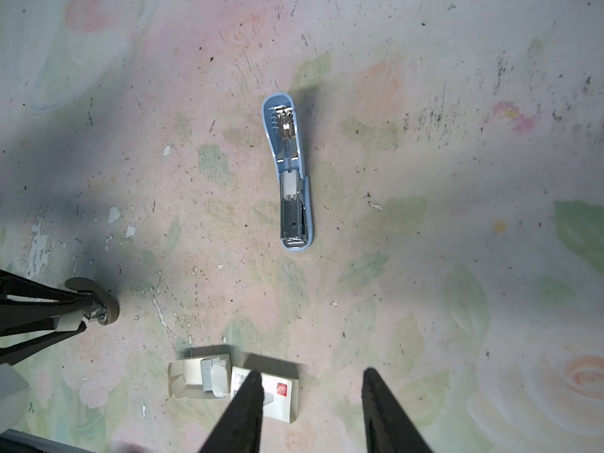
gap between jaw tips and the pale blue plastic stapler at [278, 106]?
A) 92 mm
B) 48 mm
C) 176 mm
C) 176 mm
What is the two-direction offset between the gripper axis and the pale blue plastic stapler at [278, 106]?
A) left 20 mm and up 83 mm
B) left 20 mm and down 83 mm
A) left 20 mm and up 83 mm
